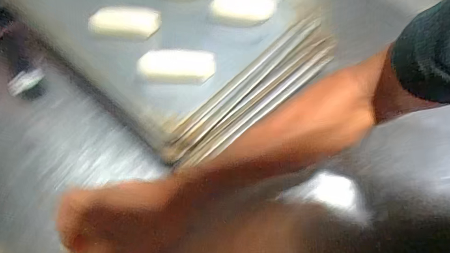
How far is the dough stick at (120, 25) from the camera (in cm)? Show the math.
Endpoints: (88, 20), (160, 25)
Physical size ≈ 11.5 cm
Apparent size = √((160 - 88)² + (25 - 20)²) = 72 px
Focal length ≈ 300 px
Distance = focal length · physical size / apparent size = 300 · 11.5 / 72 = 47.9 cm
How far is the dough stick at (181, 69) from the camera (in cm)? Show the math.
Endpoints: (136, 66), (216, 67)
Physical size ≈ 11.6 cm
Apparent size = √((216 - 136)² + (67 - 66)²) = 80 px
Distance = focal length · physical size / apparent size = 300 · 11.6 / 80 = 43.5 cm
